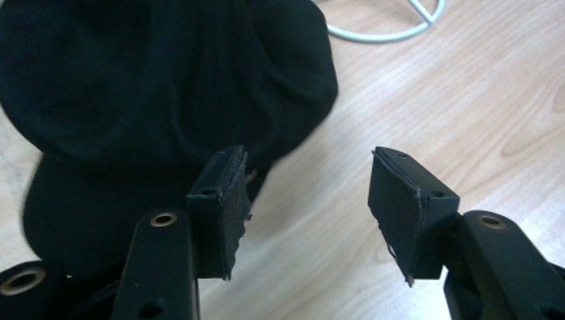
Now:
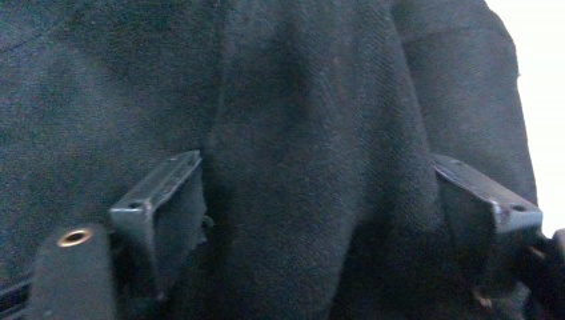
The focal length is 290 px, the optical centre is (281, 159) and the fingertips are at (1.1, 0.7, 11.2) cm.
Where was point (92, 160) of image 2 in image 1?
[75, 74]
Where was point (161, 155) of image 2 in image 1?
[117, 61]
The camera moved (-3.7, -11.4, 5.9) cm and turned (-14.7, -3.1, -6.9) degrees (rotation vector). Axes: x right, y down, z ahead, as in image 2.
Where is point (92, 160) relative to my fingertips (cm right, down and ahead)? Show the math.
Same point in image 1: (75, 74)
Lens distortion: small
With the camera's turn undone = (75, 74) rotated by (14.7, 3.1, 6.9) degrees = (91, -37)
Parallax in y = -37 - 160 = -197 px
Pixels from centre = -37 - 159 = -196 px
Depth = (focal length * move down - pixels from centre * move ahead) / parallax = (290 * (-11.4) - (-196) * 5.9) / (-197) = (-3306 - (-1156.4)) / (-197) = -2149.6 / (-197) = 10.9 cm
Right of the camera = (x - centre x) * depth / focal length = (92 - 281) * 10.9 / 290 = -7.1 cm
Down from the camera = (y - centre y) * depth / focal length = (160 - 159) * 10.9 / 290 = 0.0 cm
From the fingertips = (right, down, depth) - fingertips = (-7.1, 0.0, 10.9) - (1.1, 0.7, 11.2) = (-8.2, -0.7, -0.3) cm
Between the fingers? no
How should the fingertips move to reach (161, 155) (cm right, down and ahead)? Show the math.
Same point in image 1: (117, 61)
Lens distortion: small
With the camera's turn undone = (117, 61) rotated by (14.7, 3.1, 6.9) degrees = (135, -49)
Parallax in y = -49 - 155 = -204 px
Pixels from centre = -49 - 159 = -208 px
Depth = (focal length * move down - pixels from centre * move ahead) / parallax = (290 * (-11.4) - (-208) * 5.9) / (-204) = (-3306 - (-1227.2)) / (-204) = -2078.8 / (-204) = 10.2 cm
Right of the camera = (x - centre x) * depth / focal length = (161 - 281) * 10.2 / 290 = -4.2 cm
Down from the camera = (y - centre y) * depth / focal length = (155 - 159) * 10.2 / 290 = -0.1 cm
From the fingertips = (right, down, depth) - fingertips = (-4.2, -0.1, 10.2) - (1.1, 0.7, 11.2) = (-5.3, -0.8, -1.0) cm
Between the fingers? no
